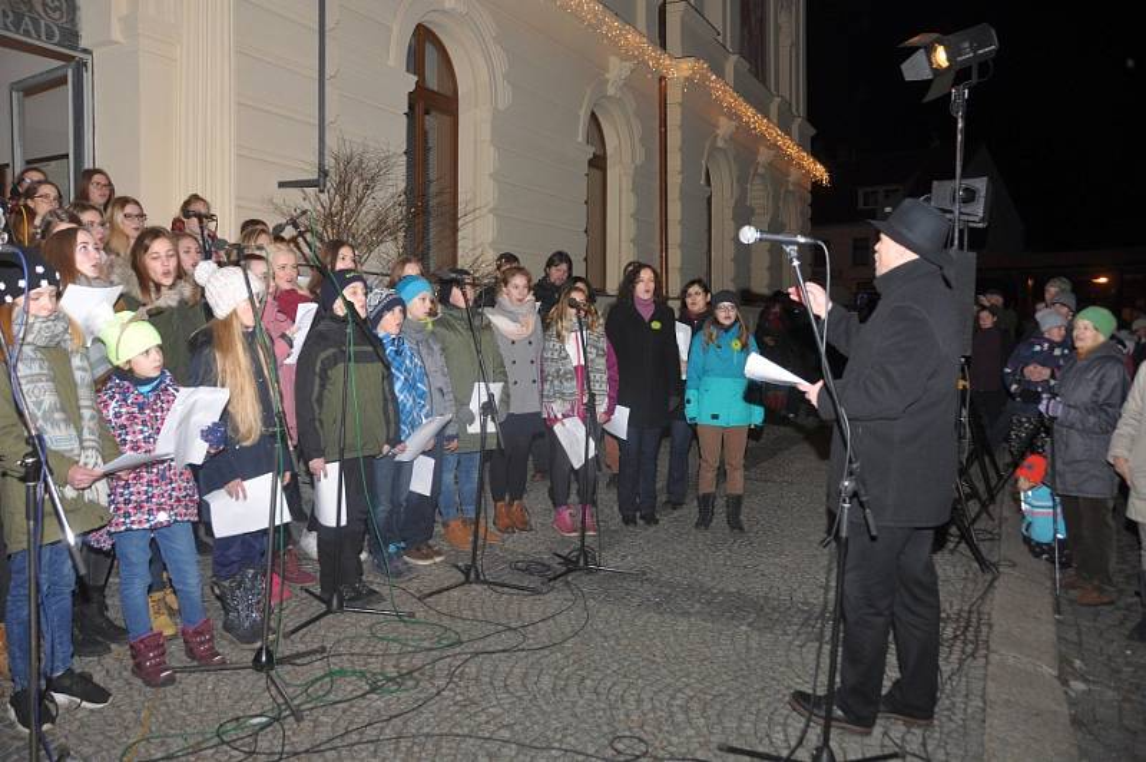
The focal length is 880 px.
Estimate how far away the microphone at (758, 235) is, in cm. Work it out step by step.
Opposite edges: (738, 240), (820, 242)
Physical size across the line of sight: about 29.9 cm
Apparent size = sqrt((820 - 738)^2 + (242 - 240)^2) = 82 px
Depth = focal length * physical size / apparent size = 880 * 29.9 / 82 = 320.9 cm
